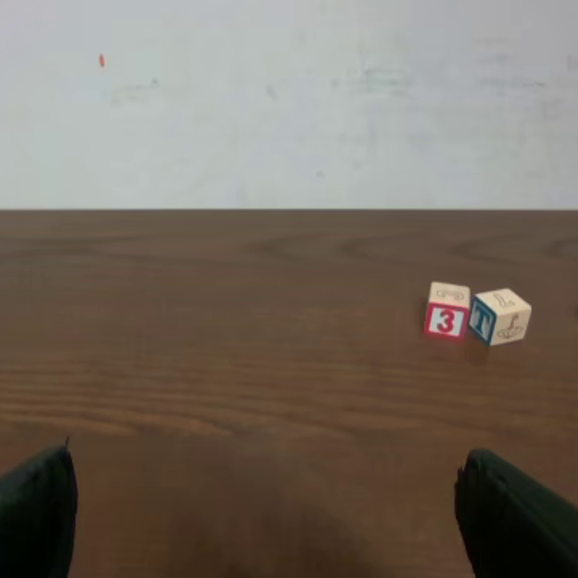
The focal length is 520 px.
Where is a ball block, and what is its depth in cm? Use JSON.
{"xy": [448, 296], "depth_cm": 38.9}
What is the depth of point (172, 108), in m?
0.55
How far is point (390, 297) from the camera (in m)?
0.44
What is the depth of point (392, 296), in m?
0.45
